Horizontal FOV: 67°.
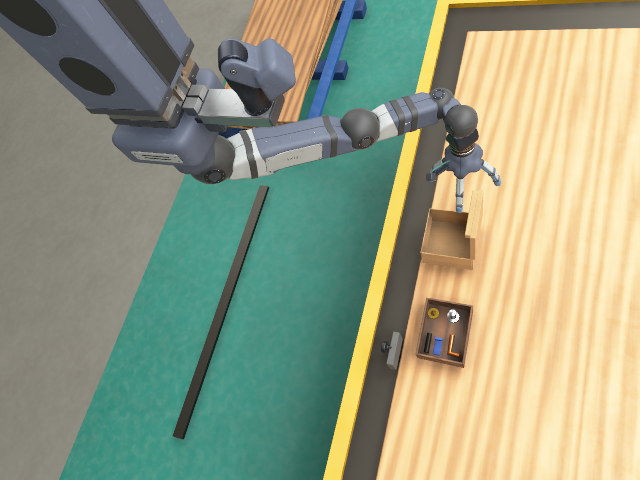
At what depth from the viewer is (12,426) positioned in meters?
2.732

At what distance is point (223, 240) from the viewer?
285.1cm

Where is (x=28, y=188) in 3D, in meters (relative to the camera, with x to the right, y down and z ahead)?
(-2.119, -0.374, 3.525)

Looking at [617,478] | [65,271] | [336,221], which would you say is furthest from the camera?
[65,271]

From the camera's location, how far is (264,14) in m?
3.188

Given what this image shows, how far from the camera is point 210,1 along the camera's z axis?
12.606ft

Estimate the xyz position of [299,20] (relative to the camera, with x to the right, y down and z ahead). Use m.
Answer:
(-0.130, -1.390, 3.070)

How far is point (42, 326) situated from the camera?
116.80 inches

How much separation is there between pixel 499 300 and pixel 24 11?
1360 mm

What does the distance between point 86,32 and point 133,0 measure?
0.333 feet

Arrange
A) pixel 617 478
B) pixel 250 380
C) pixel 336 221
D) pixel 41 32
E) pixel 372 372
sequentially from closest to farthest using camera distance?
pixel 41 32 < pixel 617 478 < pixel 372 372 < pixel 250 380 < pixel 336 221

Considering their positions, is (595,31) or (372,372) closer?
(372,372)

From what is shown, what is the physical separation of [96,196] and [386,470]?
273.9 cm

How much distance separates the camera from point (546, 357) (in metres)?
1.389

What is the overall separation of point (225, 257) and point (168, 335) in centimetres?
53.2

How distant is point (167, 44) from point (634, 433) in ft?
4.656

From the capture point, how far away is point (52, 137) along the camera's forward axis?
145.25 inches

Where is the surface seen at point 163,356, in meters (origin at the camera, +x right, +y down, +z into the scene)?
(-0.853, 0.635, 2.644)

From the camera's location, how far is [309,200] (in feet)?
9.184

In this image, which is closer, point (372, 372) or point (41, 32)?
point (41, 32)

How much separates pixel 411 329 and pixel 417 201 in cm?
47.3

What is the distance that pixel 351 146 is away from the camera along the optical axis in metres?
1.092
